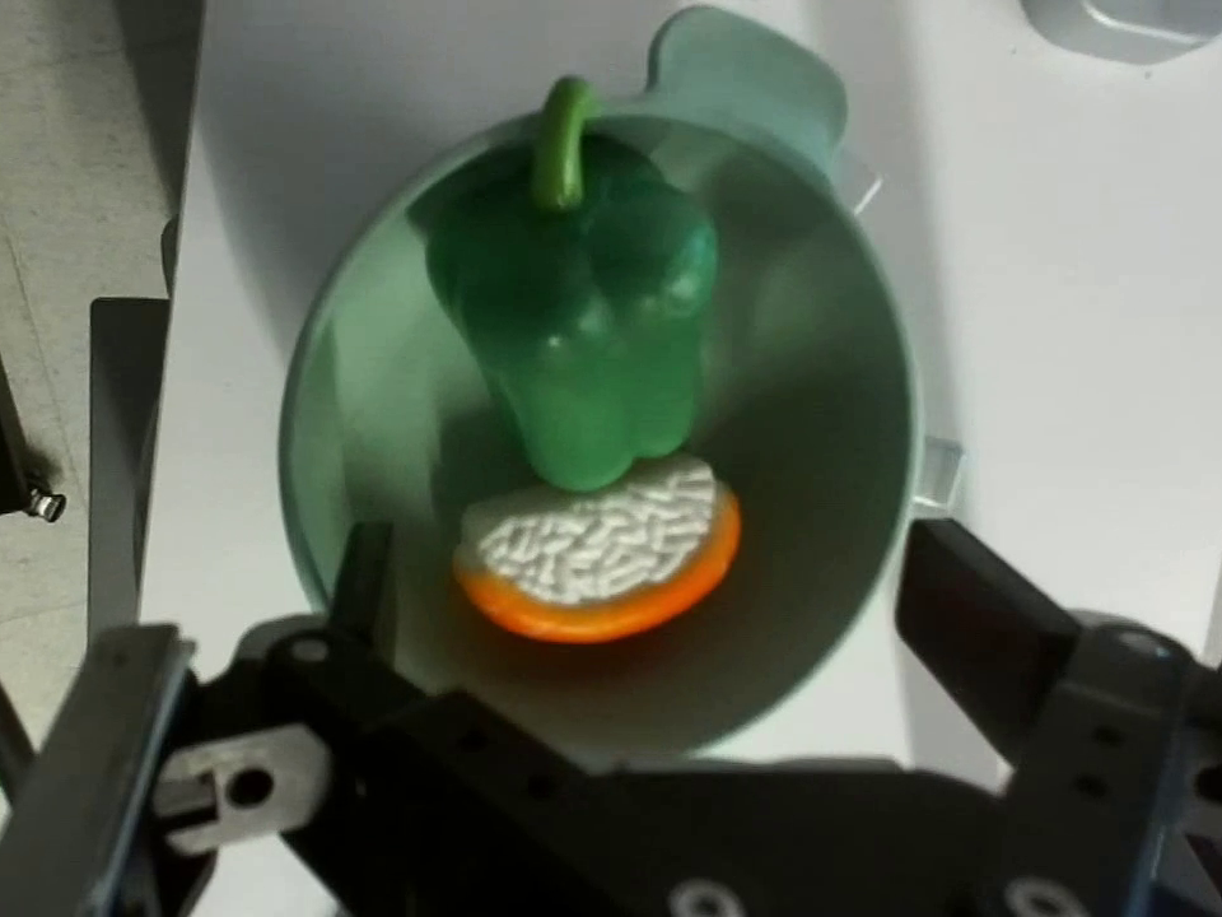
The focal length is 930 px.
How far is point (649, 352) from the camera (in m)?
0.160
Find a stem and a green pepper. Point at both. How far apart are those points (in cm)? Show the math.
Stem: pixel (558, 163), depth ≈ 14.6 cm
Green pepper: pixel (569, 246), depth ≈ 15.0 cm
Gap across the image ≈ 1.2 cm
Depth gap = 15.0 - 14.6 = 0.4 cm
Total distance = √(gap across the image² + depth gap²) = √(1.2² + 0.4²) = 1.3 cm
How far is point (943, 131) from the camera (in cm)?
24.0
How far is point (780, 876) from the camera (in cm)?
8.1
